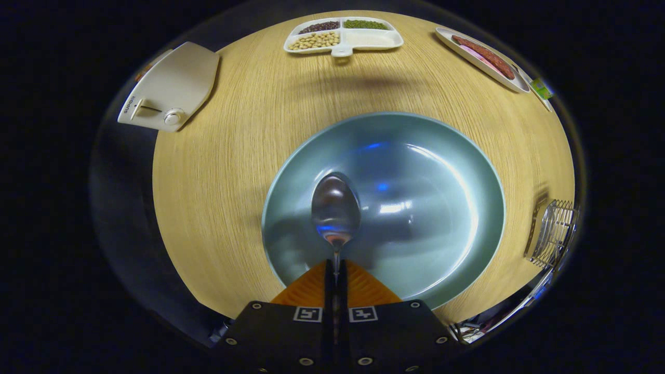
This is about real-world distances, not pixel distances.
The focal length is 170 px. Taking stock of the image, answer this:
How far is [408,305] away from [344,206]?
0.10 metres

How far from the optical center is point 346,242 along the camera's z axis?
0.14m

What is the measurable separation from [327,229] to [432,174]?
10.3 cm

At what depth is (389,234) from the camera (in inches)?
5.47

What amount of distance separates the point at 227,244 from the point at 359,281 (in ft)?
0.56

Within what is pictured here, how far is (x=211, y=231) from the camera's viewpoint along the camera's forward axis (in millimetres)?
177

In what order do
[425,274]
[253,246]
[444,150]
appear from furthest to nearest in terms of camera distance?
[253,246] → [425,274] → [444,150]

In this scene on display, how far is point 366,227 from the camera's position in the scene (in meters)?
0.14

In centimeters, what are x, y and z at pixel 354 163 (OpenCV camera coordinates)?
(1.4, -2.8, 13.7)

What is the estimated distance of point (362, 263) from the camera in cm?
14.4

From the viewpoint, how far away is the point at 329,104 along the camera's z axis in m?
0.15

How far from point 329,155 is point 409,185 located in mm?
71

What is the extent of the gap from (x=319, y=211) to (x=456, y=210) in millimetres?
122

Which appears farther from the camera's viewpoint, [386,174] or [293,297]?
[386,174]

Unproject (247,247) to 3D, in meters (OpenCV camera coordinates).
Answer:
(-0.103, 0.072, 0.169)

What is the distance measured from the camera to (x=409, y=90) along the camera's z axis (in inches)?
5.18

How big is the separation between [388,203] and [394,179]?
0.077 feet

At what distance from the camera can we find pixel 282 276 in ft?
0.42

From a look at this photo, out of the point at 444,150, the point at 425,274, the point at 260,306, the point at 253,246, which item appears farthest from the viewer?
the point at 253,246

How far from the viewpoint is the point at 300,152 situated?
11.9 centimetres

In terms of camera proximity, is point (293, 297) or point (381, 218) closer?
point (293, 297)

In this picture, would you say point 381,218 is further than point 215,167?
No

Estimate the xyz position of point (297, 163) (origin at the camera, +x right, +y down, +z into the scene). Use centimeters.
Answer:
(-2.9, -2.6, 12.3)
